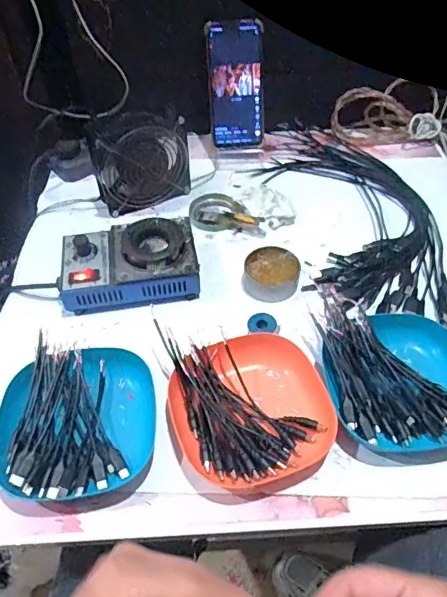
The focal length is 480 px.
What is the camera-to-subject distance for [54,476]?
15.58 inches

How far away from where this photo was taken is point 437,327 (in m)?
0.479

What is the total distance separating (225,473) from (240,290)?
221mm

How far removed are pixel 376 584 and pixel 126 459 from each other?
0.801 feet

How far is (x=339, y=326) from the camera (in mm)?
473

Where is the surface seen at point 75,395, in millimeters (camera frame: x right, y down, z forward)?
(-140, 91, 449)

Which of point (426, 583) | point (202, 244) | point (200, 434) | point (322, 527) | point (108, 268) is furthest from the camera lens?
point (202, 244)

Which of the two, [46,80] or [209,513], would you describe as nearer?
[209,513]

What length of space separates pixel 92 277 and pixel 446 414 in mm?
375

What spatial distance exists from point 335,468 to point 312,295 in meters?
0.198

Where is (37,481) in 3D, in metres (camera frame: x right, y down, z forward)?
(-0.153, 0.150, 0.392)

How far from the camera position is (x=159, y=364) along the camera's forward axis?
494mm

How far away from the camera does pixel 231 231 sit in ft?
2.013

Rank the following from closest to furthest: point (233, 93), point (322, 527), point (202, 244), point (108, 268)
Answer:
1. point (322, 527)
2. point (108, 268)
3. point (202, 244)
4. point (233, 93)

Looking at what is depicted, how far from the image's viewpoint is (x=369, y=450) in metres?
0.425

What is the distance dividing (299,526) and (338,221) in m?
0.376

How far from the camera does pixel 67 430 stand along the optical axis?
42.8 centimetres

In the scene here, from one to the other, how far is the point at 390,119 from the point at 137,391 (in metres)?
0.559

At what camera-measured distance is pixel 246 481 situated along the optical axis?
15.73 inches

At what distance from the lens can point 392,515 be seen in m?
0.393

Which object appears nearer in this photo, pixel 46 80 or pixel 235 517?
pixel 235 517

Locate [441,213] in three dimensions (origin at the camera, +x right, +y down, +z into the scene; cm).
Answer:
(28.1, -11.0, 61.4)

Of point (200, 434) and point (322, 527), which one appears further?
point (200, 434)
